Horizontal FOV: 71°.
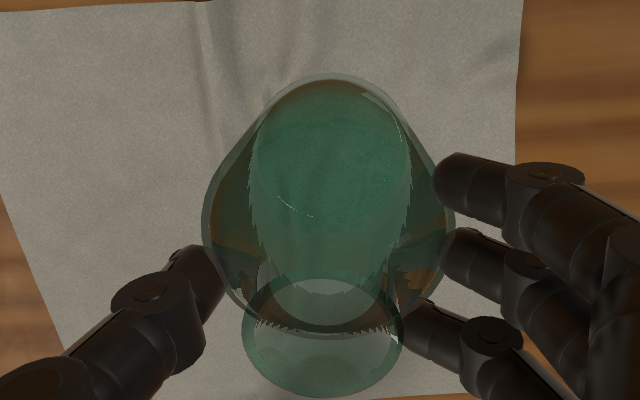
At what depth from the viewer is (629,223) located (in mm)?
76

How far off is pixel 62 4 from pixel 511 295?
344 mm

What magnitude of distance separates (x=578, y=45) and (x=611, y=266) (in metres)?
0.301

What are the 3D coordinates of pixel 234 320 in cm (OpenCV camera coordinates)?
(-8.1, 11.4, 42.3)

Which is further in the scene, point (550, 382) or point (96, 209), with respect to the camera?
point (96, 209)

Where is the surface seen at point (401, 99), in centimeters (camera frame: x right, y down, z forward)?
(6.0, -7.4, 33.1)

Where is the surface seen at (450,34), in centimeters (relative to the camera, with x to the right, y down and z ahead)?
(9.1, -11.5, 31.2)

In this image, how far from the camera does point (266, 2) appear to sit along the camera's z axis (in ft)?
1.007

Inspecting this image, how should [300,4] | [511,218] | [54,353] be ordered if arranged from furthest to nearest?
[54,353] → [300,4] → [511,218]

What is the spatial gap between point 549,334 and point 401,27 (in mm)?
263

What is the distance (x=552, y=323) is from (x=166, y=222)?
0.339m

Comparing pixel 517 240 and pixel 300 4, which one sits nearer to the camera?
pixel 517 240

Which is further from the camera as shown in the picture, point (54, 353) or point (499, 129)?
point (54, 353)

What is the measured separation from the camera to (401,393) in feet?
1.487

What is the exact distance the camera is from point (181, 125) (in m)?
0.345

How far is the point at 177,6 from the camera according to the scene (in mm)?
309

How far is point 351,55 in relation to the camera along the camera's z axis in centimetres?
32.0

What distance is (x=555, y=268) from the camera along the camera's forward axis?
86 millimetres

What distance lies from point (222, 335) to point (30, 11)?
30.7 centimetres

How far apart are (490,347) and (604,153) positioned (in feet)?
0.972

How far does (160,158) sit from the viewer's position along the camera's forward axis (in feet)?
1.173

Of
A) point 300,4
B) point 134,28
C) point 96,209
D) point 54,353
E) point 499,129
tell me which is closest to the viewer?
point 300,4

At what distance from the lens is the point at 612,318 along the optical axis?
0.061 metres
